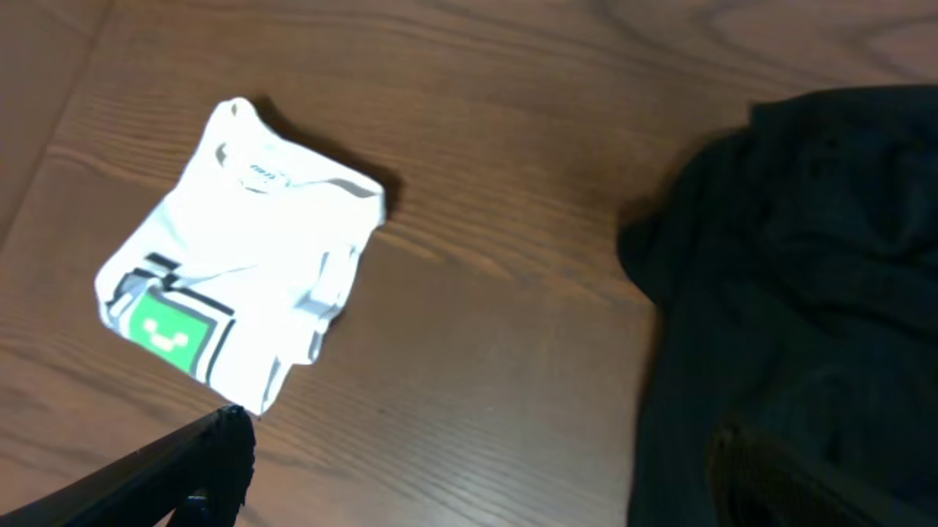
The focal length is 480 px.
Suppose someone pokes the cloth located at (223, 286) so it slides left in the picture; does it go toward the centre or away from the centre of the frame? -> away from the centre
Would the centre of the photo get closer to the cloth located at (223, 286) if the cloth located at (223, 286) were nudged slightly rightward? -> yes
